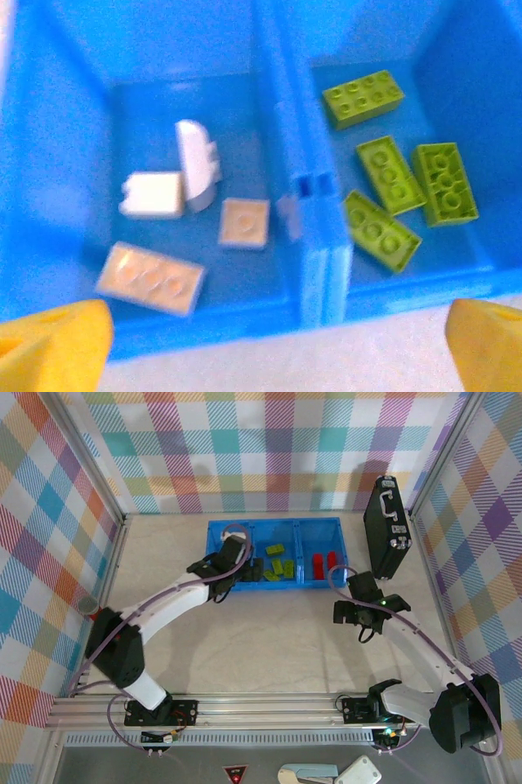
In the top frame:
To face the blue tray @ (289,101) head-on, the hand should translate 0.3 inches right and 1.4 inches up.
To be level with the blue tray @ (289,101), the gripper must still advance 4.5 inches.
